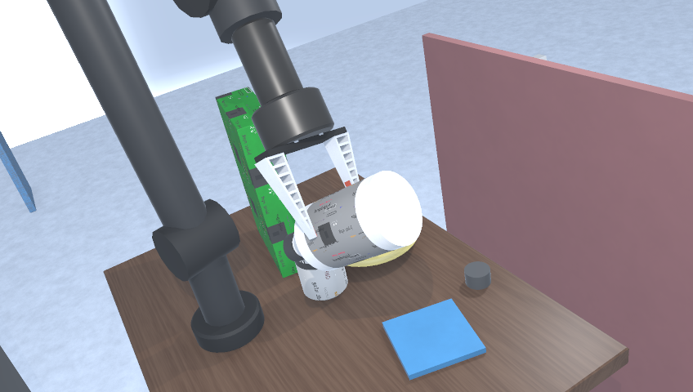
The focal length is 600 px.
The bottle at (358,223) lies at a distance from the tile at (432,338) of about 38 cm.
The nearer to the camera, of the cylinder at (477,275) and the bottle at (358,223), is the bottle.
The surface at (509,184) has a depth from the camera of 128 cm.
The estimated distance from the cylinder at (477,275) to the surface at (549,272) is 46 cm.
